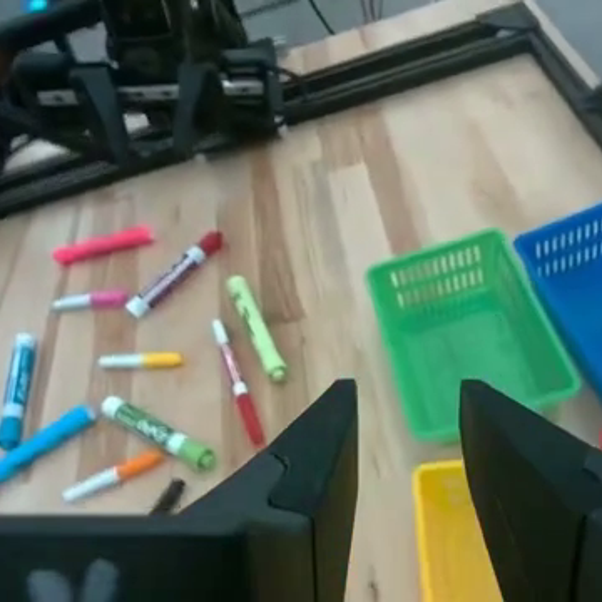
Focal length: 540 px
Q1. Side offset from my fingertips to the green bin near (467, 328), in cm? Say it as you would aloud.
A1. Eight centimetres right

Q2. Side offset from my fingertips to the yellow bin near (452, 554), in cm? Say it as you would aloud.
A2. Five centimetres right

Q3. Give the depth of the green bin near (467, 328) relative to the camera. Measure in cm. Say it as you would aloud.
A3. Forty-five centimetres

